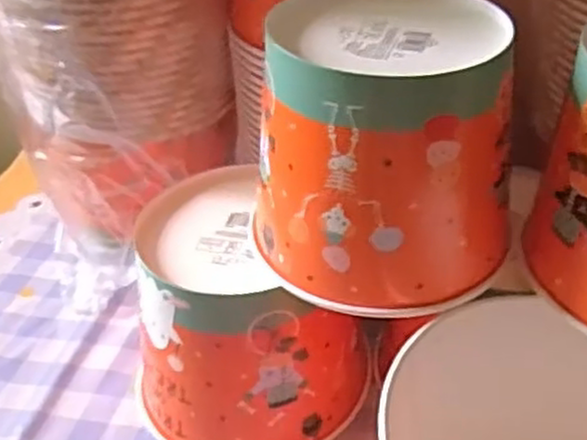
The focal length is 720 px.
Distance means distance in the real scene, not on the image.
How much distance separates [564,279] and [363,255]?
110 mm

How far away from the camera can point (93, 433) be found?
0.52 meters

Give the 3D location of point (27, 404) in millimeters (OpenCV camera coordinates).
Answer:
(-181, 125, 543)

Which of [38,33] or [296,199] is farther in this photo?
[38,33]

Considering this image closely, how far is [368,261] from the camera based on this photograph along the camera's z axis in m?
0.38

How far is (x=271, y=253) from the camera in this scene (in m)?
0.42

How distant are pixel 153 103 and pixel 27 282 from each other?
0.22m

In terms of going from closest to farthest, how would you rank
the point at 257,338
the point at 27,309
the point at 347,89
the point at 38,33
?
1. the point at 347,89
2. the point at 257,338
3. the point at 38,33
4. the point at 27,309

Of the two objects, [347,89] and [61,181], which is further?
[61,181]

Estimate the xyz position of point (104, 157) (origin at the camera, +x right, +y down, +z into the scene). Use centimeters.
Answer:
(-13.8, -4.8, 55.1)

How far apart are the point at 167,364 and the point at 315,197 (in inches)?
6.38

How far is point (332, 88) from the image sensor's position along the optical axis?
13.96 inches

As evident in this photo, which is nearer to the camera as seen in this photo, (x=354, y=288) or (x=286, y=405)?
(x=354, y=288)

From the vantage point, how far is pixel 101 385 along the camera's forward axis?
0.55 m

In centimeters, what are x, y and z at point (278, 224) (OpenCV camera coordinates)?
(-0.8, 0.2, 40.5)

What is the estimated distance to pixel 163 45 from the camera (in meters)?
0.50

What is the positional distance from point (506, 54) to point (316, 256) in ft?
0.48

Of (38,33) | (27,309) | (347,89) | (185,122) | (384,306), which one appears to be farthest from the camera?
(27,309)

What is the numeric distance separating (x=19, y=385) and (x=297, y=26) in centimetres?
33.9

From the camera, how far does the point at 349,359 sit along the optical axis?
490 millimetres

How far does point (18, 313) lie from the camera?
0.62 m

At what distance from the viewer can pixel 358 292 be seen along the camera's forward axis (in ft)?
1.27

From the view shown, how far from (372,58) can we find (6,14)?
11.07 inches
